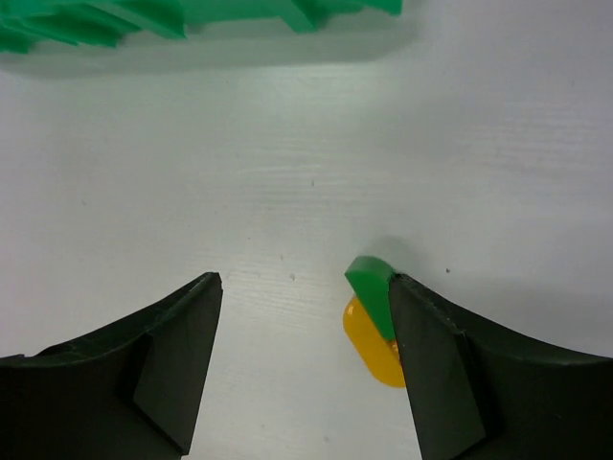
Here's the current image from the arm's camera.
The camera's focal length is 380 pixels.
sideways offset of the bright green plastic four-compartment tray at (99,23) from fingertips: 13.3 cm left
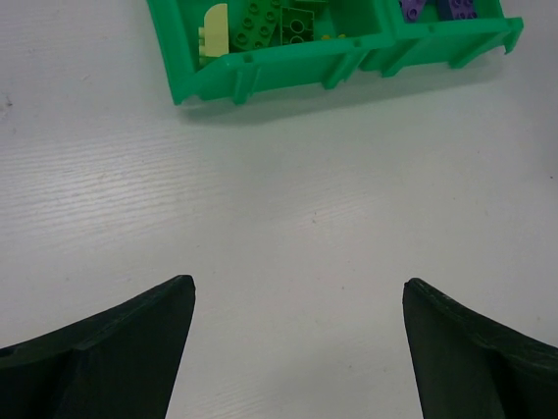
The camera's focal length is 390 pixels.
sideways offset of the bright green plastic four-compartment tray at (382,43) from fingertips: 6.3 cm right
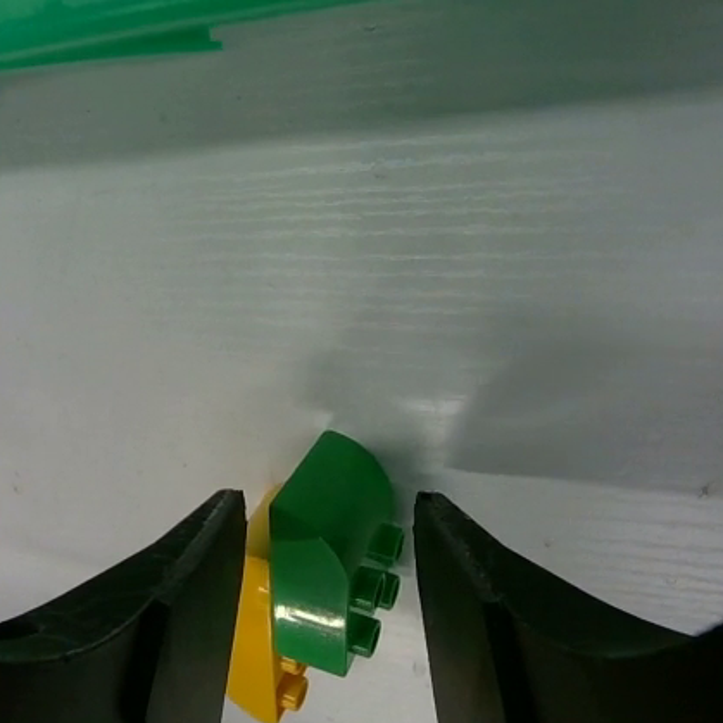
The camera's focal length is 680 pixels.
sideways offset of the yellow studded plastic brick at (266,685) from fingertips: 1.6 cm left
